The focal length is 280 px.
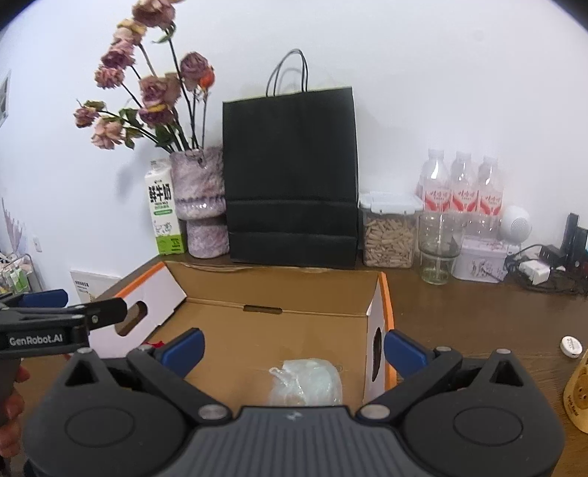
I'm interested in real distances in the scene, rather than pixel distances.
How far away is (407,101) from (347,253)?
342 mm

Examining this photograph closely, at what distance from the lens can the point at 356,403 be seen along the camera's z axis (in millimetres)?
229

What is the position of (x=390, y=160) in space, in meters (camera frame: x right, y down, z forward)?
(0.199, -0.167, 0.539)

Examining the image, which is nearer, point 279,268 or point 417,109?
point 279,268

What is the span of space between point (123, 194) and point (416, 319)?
0.865 metres

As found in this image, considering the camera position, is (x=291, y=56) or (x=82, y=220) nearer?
(x=291, y=56)

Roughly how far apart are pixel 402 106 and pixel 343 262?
346mm

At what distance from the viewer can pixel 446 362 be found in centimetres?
7.3

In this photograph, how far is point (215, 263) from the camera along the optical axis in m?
0.580

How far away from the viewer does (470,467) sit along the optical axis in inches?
1.15

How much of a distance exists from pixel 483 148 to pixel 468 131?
49 millimetres

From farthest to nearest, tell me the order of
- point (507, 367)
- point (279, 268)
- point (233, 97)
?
1. point (233, 97)
2. point (279, 268)
3. point (507, 367)

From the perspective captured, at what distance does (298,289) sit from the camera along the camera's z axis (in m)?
0.371

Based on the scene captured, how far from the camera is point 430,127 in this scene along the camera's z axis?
1.610 ft

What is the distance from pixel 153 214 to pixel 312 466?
0.678m

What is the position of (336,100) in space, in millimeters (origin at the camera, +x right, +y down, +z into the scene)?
(70, -232, 420)

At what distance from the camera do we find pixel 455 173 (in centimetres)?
48.3

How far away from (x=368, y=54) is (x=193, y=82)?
1.156ft

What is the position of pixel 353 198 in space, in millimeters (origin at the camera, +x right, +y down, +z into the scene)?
(102, -69, 468)

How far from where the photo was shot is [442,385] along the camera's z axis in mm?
67

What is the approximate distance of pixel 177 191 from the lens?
554 millimetres

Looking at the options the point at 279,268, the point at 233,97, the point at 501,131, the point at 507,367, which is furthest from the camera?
the point at 233,97

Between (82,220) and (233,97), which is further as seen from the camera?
(82,220)
